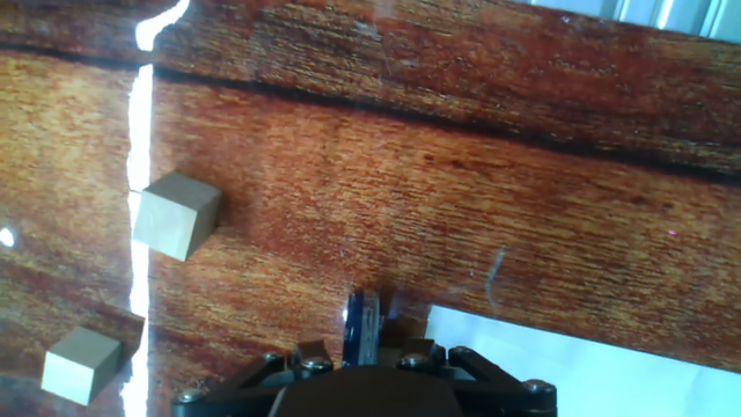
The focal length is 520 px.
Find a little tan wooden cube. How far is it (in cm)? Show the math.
Pixel: (178, 206)
Endpoints: (162, 251), (190, 178)
Size in the image = √((190 - 162)² + (251 - 178)²) = 78 px
Actual size ≈ 4.1 cm
Distance from the camera = focal length · actual size / size in the image = 520 · 4.1 / 78 = 27.3 cm
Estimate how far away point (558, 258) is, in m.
0.274
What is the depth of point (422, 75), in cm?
25.2
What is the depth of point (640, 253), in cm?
26.7
